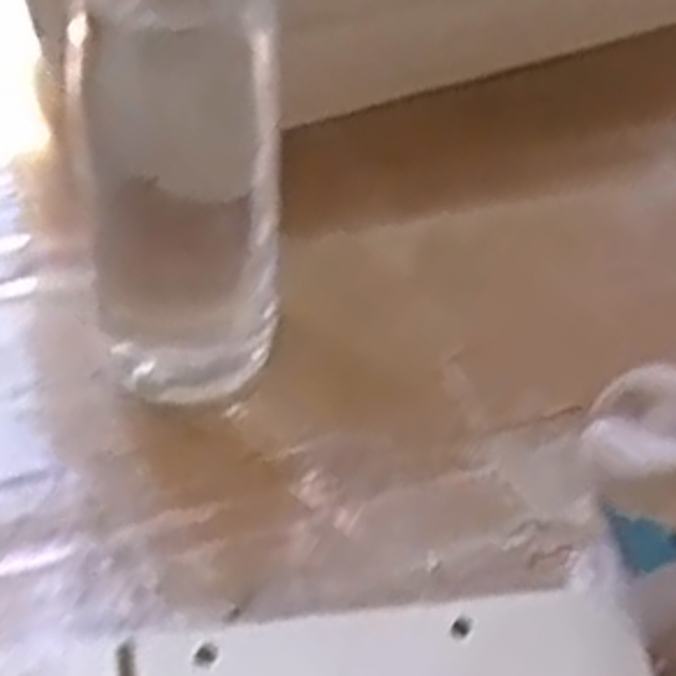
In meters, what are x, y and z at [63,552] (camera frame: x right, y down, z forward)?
(-0.076, 0.060, 0.432)

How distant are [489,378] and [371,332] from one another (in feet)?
0.136

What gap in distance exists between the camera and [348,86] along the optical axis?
22.26 inches

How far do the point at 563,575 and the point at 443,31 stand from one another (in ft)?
0.766

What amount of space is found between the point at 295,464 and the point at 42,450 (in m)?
0.074

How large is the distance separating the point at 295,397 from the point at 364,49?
6.14 inches

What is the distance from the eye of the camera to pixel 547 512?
17.26 inches

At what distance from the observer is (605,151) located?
0.563 metres

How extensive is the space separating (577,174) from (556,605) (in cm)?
21.5

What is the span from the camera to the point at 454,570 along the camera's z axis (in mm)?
431

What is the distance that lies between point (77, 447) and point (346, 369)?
3.39 inches

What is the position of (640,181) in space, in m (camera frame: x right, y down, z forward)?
(0.111, -0.057, 0.552)

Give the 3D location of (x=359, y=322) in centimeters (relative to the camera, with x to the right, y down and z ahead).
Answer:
(0.7, -0.5, 49.3)

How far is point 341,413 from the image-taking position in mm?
468

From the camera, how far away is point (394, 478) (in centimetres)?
45.2

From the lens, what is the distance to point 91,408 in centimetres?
46.1

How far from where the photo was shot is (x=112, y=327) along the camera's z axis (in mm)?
466

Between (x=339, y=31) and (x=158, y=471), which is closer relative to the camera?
(x=158, y=471)

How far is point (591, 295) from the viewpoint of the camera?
0.499 meters
